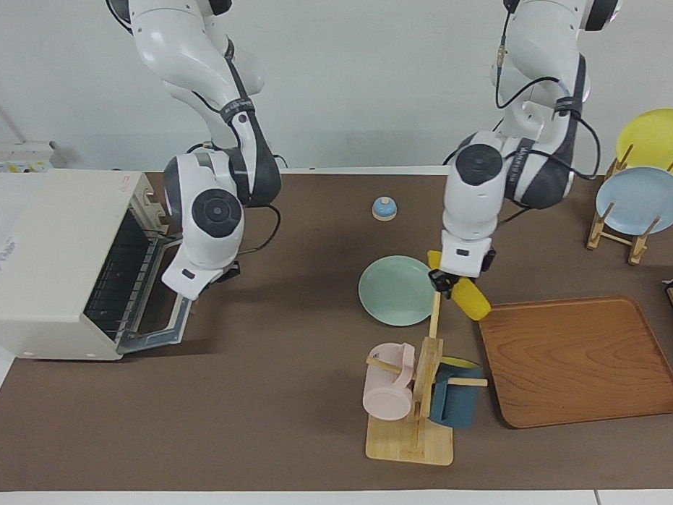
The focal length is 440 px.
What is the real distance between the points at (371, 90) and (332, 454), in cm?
137.7
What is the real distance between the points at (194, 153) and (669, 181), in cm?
100.2
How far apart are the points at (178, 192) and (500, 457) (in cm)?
71.8
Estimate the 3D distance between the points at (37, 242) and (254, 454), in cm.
56.4
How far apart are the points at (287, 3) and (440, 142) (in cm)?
83.0
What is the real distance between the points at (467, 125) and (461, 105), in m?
0.100
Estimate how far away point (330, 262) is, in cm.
107.1
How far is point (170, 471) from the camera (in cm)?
79.6
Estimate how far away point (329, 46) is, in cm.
158.3
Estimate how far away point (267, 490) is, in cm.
77.9
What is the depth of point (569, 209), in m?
1.174
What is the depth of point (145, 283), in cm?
95.9
